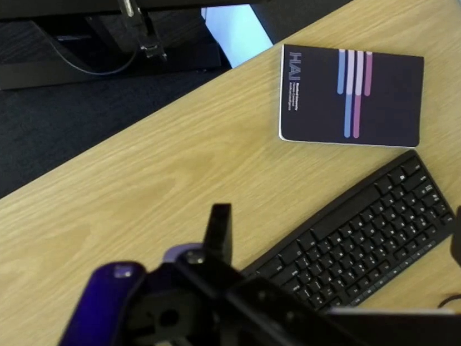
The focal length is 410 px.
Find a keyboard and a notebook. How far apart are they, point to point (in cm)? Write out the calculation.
Keyboard: at (386, 221), depth ~ 58.6 cm
Notebook: at (351, 89), depth ~ 56.5 cm
Difference across the image ~ 19.4 cm
Depth difference = 58.6 - 56.5 = 2.1 cm
Total distance = sqrt(difference across the image**2 + depth difference**2) = sqrt(19.4**2 + 2.1**2) = 19.5 cm
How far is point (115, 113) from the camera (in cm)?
117.9
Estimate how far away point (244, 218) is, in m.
0.57
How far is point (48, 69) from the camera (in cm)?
109.6
